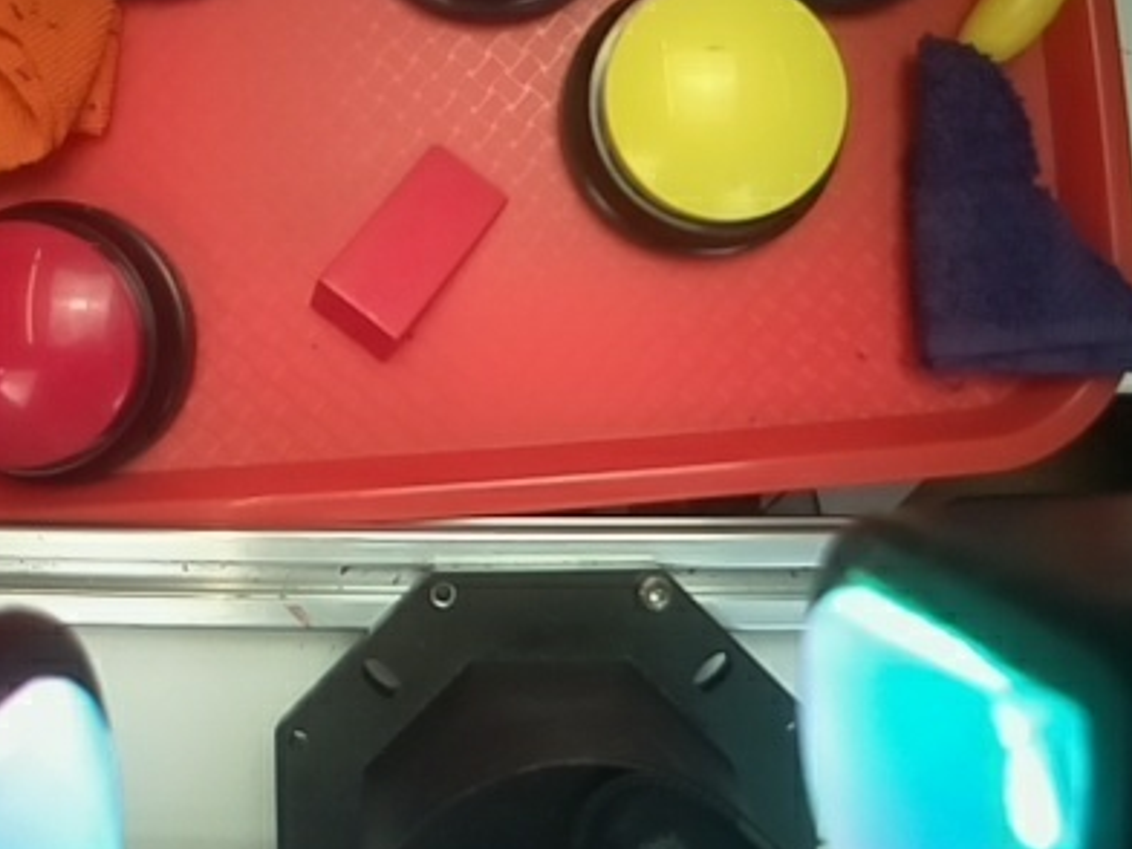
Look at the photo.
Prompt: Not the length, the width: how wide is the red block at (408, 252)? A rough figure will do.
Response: 3 centimetres

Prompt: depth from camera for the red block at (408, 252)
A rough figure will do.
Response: 28 centimetres

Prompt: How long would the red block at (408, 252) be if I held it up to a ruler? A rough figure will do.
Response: 6 centimetres

